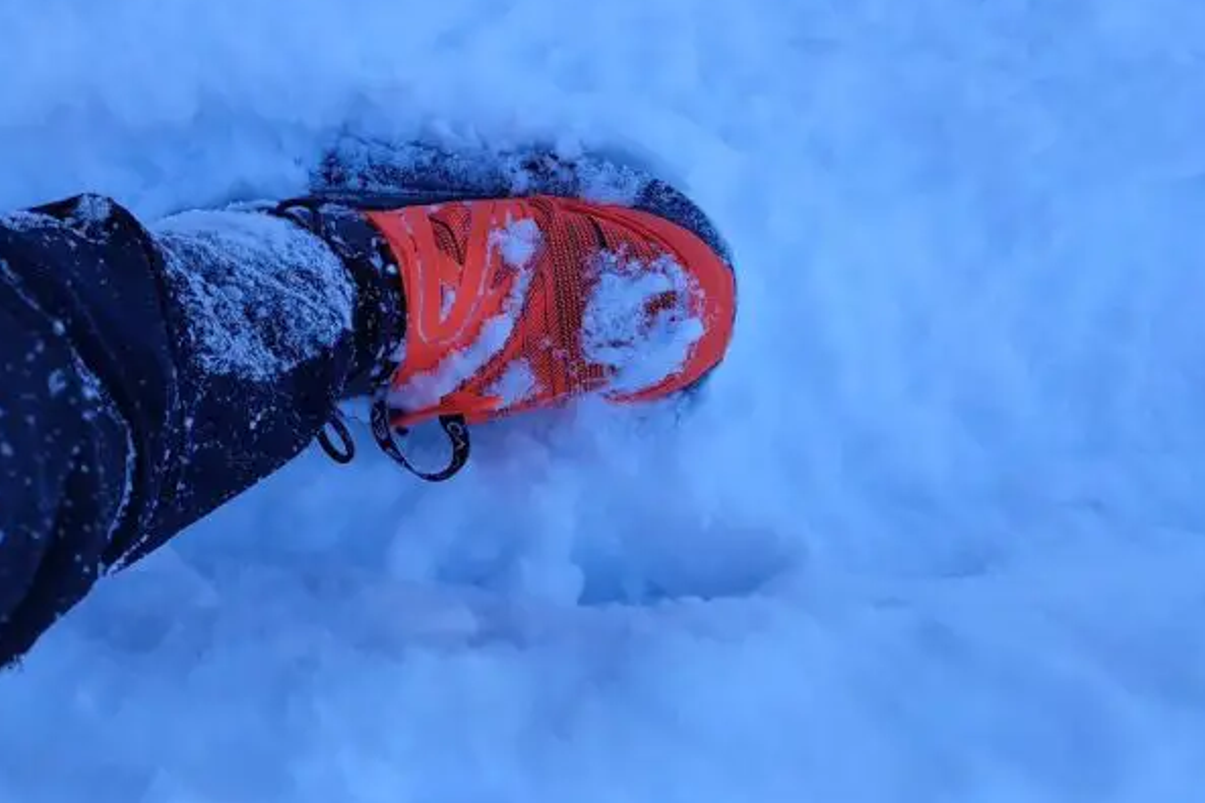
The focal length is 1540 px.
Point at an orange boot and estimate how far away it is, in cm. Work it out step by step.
Pixel: (539, 299)
Edge pixels: (389, 324), (730, 283)
Apparent size = sqrt((730 - 389)**2 + (324 - 283)**2) = 343 px
Physical size ~ 16.0 cm
Depth = focal length * physical size / apparent size = 1540 * 16.0 / 343 = 71.8 cm
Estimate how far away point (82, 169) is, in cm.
71.2
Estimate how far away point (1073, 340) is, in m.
0.739
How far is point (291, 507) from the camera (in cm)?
69.9
